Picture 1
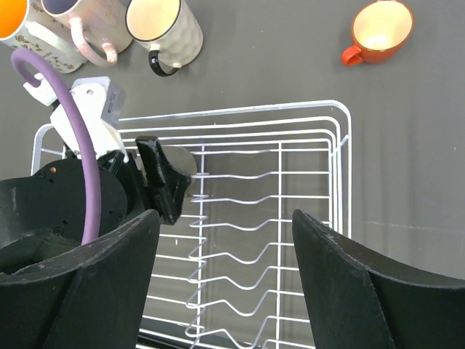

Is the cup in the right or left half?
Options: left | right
right
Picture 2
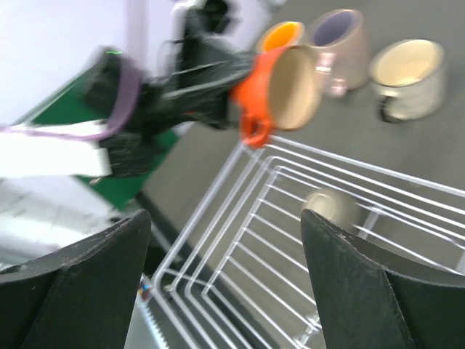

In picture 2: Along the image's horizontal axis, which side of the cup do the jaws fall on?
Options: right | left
left
